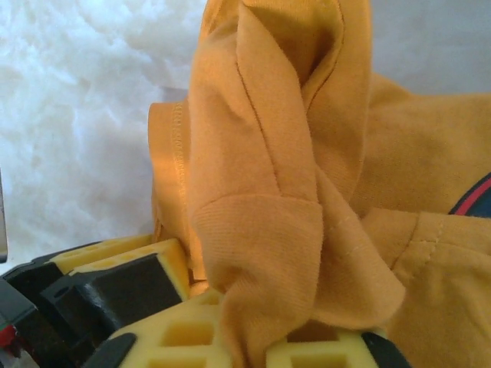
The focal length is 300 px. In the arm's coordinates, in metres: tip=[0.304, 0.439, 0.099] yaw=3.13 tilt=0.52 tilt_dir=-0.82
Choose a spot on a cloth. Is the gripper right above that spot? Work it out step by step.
Cloth: pixel (314, 183)
Spot straight below the gripper: (301, 237)
Gap right in the image ≈ 0.023 m
Gap up in the image ≈ 0.038 m
Image right, in the arm's axes = (cos(yaw), sin(yaw)) = (cos(3.13), sin(3.13)) = (-1.000, 0.012)
Image up, in the arm's axes = (-sin(yaw), cos(yaw)) = (-0.012, -1.000)
Move = gap right × image right + gap up × image up = 0.023 × (-1.000, 0.012) + 0.038 × (-0.012, -1.000) = (-0.023, -0.038) m
New position = tip + move = (0.304, 0.439) + (-0.023, -0.038) = (0.281, 0.401) m
Length of the move = √((-0.023)² + (-0.038)²) = 0.044 m
Lined up (within 0.02 m)? 0.044 ≥ 0.02, so no
